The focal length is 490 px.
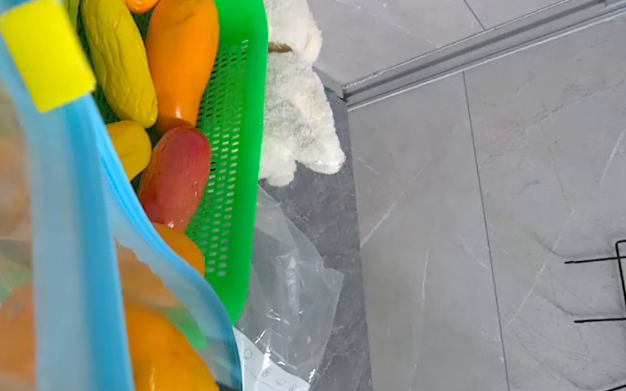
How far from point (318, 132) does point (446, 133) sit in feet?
1.308

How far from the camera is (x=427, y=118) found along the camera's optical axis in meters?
0.920

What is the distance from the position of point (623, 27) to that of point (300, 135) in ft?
1.754

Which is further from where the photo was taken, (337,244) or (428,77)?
(428,77)

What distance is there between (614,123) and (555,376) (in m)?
0.337

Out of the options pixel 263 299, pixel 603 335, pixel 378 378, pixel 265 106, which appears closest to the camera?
pixel 263 299

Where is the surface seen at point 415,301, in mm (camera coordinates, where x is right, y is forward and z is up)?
(162, 880, -171)

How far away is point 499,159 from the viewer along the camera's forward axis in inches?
33.61

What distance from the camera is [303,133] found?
0.526 metres

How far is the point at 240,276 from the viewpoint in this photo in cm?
43.2

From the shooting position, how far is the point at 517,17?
83.0 cm

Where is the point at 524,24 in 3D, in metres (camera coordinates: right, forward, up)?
(0.299, 0.835, 0.234)

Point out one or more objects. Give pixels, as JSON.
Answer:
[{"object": "yellow slider", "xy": [46, 53]}]

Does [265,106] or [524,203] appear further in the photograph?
[524,203]

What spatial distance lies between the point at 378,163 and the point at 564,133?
10.98 inches

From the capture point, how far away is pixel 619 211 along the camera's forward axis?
76.8 centimetres

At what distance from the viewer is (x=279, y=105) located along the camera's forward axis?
52.8cm

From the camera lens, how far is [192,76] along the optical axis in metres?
0.475
